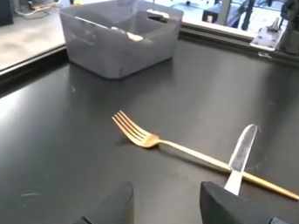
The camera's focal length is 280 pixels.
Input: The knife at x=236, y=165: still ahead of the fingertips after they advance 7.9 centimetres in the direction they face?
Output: yes
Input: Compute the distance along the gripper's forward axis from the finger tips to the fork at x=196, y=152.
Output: about 20 centimetres
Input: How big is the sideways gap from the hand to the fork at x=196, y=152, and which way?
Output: right: 5 centimetres
